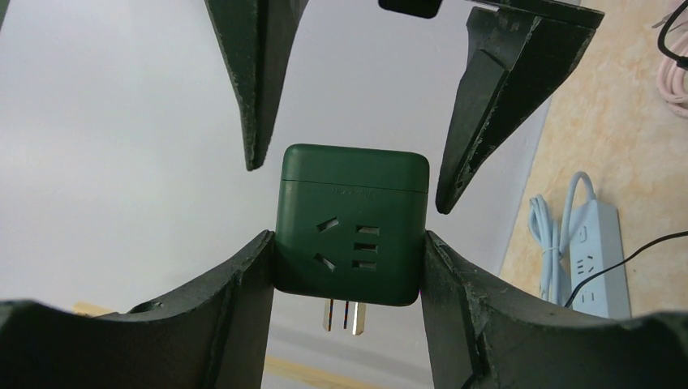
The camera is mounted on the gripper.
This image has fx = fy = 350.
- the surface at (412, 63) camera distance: 621 millimeters
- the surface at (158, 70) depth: 610 millimeters
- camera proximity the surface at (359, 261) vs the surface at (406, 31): the surface at (359, 261)
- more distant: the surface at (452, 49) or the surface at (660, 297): the surface at (452, 49)
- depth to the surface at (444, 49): 622 millimeters
